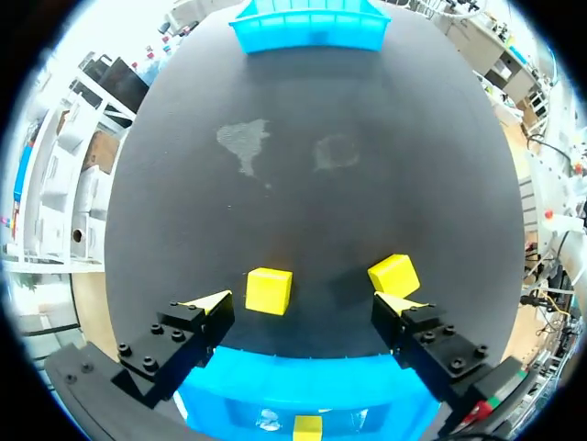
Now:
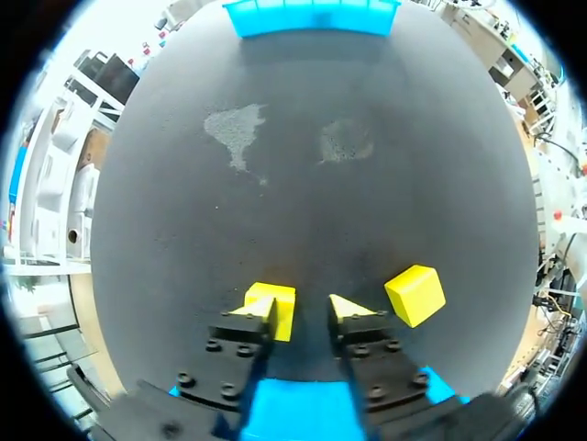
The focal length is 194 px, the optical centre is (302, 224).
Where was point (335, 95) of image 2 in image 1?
[328, 110]
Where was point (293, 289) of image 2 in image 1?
[290, 273]
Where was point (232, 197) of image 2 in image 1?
[242, 198]
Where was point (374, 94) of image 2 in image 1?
[363, 108]
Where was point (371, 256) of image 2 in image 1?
[356, 247]
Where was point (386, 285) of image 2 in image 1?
[369, 270]
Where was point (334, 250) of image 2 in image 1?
[325, 241]
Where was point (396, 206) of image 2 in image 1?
[378, 205]
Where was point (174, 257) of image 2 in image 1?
[190, 248]
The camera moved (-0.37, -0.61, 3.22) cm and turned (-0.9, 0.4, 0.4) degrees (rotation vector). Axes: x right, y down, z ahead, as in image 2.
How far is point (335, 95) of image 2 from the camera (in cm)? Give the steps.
Same point in image 1: (328, 110)
Lens distortion: too large to triangulate
Depth ≈ 14.8 cm
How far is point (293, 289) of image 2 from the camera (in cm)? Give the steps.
Same point in image 1: (290, 273)
Lens distortion: small
With the camera's turn undone = (290, 273) rotated by (0.9, -0.4, -0.4) degrees = (289, 270)
Disparity in y = 270 - 289 = -19 px
Pixels from centre = 270 - 224 = 46 px
Depth = (focal length · move down - pixels from centre · move ahead) / disparity = (194 · (-0.61) - 46 · 3.22) / (-19) = (-118.34 - 148.12) / (-19) = -266.46 / (-19) = 14.0 cm
